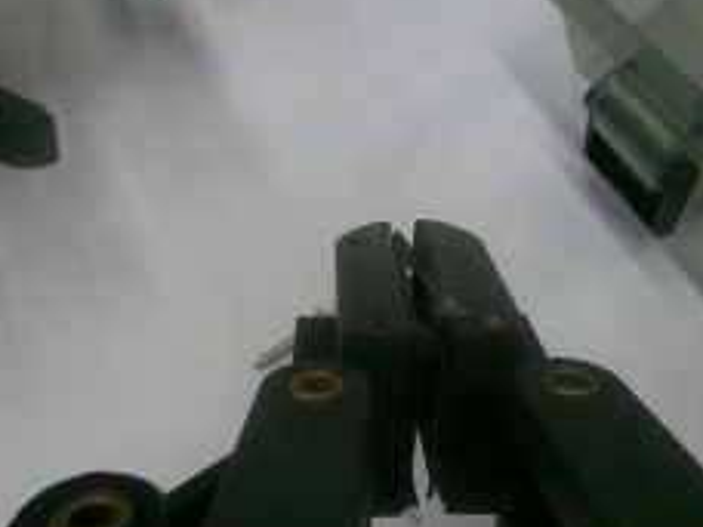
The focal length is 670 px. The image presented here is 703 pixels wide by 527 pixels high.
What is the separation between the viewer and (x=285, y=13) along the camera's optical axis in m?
0.21

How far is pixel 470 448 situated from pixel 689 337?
0.08 meters

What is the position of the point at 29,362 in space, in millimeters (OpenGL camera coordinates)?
(-103, -32, -212)

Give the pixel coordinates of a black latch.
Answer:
(627, 180)

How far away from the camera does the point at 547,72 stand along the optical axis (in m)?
0.17

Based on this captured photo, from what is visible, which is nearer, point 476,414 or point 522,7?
point 476,414

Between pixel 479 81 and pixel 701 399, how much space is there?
94 mm

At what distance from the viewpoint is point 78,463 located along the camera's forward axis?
191 mm

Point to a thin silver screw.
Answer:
[275, 352]

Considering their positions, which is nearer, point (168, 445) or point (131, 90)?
point (168, 445)

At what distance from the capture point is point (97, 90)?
0.24 meters

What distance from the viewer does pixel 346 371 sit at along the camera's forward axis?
0.07 meters

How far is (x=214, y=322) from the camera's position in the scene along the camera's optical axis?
7.34 inches

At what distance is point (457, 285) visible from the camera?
0.286 ft

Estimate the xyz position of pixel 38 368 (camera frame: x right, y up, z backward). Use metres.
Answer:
(-0.099, -0.033, -0.210)

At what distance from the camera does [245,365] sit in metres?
0.18

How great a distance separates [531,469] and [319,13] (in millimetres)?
173

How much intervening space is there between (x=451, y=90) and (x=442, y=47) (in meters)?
0.01

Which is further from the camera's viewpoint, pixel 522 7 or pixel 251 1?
pixel 251 1
